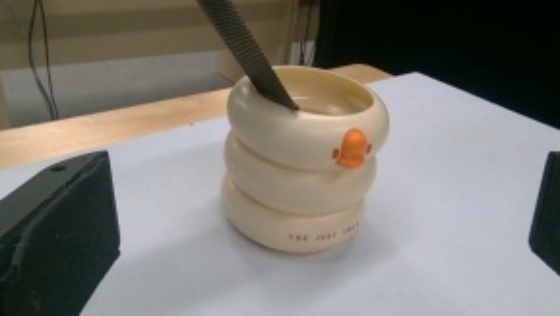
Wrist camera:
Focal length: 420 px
(1) Estimate the distance from the camera to the spot at pixel (x=343, y=0). (Unit: m) No need to be exact. Just the number.
Solution: 1.48
(2) How far away does the spot at pixel (x=130, y=220) sit from the point where this was shot in m? No need to be exact. Just the number.
Solution: 0.29
(3) What's the distance from my viewpoint to the spot at pixel (x=291, y=78) in m? No need to be exact. Just the number.
Solution: 0.30
